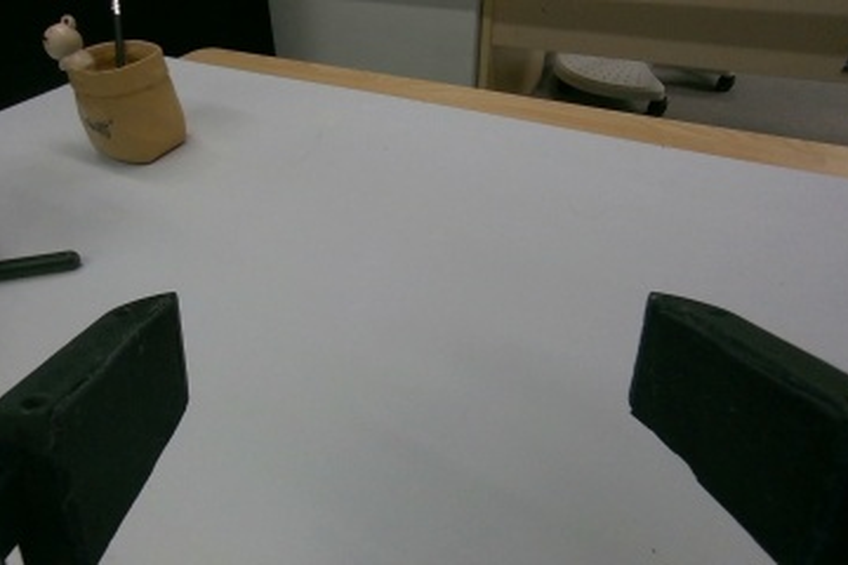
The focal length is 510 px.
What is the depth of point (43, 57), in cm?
97.8
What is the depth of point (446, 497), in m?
0.20
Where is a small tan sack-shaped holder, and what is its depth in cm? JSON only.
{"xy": [126, 95], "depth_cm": 38.5}
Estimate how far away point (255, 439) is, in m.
0.22
